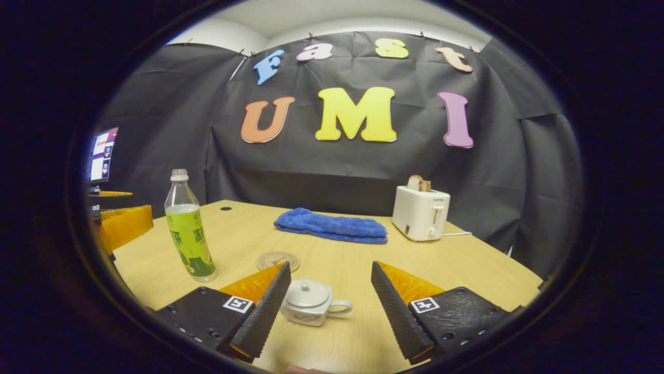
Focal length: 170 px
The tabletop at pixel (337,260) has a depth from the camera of 344 millimetres.
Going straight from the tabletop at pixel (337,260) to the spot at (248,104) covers 1039 millimetres.
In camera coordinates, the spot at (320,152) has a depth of 696 millimetres.
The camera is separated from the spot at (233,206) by 704 millimetres.
